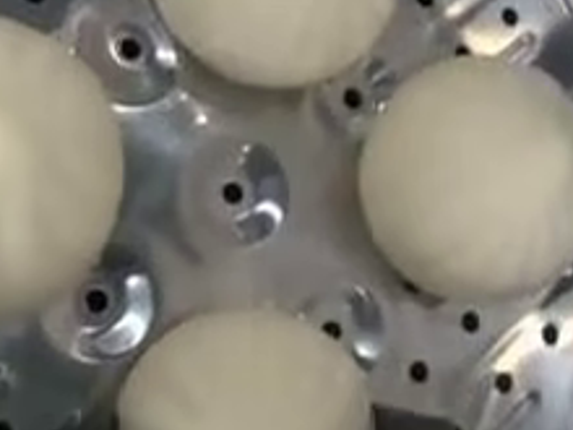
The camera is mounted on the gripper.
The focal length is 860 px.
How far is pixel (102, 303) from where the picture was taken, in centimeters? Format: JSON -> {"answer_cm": 23.7}
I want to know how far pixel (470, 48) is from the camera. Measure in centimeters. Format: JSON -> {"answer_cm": 29.0}
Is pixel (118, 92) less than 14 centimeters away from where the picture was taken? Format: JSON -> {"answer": false}
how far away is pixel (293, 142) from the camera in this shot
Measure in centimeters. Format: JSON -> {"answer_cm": 26.3}
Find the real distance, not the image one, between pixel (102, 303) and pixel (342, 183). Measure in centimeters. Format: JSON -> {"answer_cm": 8.2}
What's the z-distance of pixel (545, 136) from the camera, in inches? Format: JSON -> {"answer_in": 9.8}
